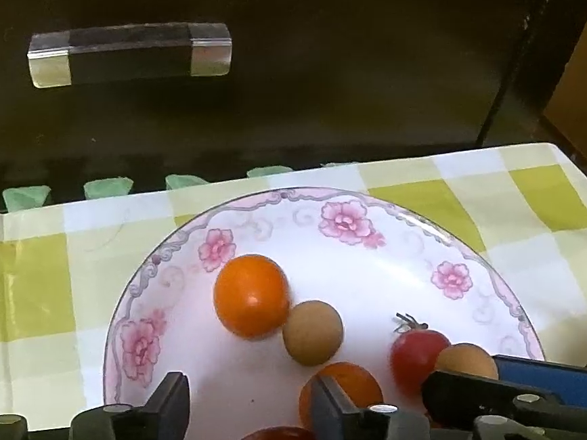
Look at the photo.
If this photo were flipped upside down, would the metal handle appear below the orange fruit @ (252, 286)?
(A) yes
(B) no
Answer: A
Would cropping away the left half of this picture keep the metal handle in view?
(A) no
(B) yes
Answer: A
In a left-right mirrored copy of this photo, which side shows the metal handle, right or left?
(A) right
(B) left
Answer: A
